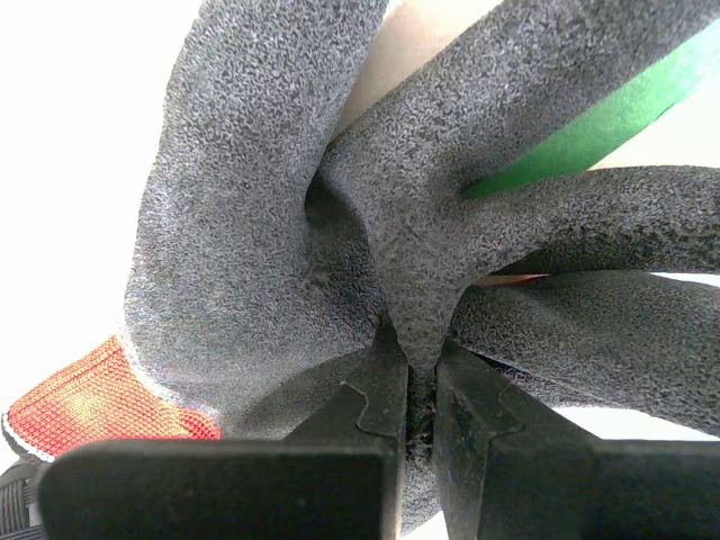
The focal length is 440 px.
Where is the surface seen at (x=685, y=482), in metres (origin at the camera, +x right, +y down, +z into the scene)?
(0.024, 0.016, 0.033)

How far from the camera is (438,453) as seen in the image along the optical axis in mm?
82

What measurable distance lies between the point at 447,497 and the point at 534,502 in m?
0.035

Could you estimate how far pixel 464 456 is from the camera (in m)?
0.067

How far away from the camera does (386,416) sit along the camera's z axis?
6.2cm

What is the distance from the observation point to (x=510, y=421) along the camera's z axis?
2.39 inches

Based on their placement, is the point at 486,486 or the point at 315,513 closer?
the point at 315,513

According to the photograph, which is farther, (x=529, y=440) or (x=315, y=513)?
(x=529, y=440)

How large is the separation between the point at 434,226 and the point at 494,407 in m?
0.043

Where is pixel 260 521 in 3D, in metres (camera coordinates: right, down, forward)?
(-0.008, 0.020, 0.035)

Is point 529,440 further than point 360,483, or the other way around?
point 529,440

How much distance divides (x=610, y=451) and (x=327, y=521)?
2.3cm

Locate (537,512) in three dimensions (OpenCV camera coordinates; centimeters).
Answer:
(1.8, 2.5, 4.5)

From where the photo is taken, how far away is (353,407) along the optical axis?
64mm

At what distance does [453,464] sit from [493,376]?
1.6 centimetres

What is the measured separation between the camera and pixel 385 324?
0.108m

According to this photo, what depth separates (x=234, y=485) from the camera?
0.034m

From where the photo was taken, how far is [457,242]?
9.5cm

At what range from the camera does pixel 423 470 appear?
9.7cm

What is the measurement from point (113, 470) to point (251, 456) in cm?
1.1
